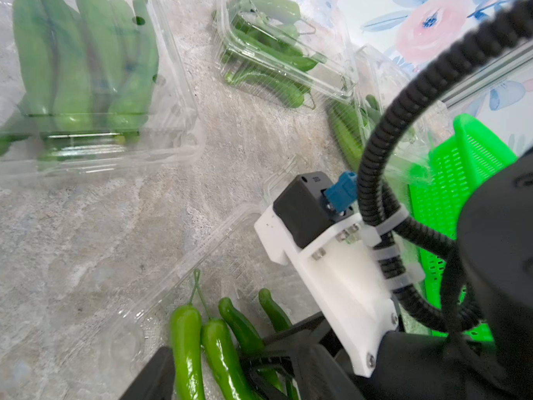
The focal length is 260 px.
Input: What planar move lines the claw up with the container near (x=75, y=133), no forward motion in m? Tell me briefly.
Output: 0.10m to the left and 0.05m up, then it's aligned.
Input: how far the green basket near (x=472, y=156) from gripper fingers
Report lengths in m. Tell me briefly.
Output: About 0.38m from the green basket near (x=472, y=156).
Input: Work out how far the container near (x=75, y=133) is from the camera's viewpoint. Report lengths in m. Tell me briefly.
Output: Roughly 0.16m from the viewpoint.
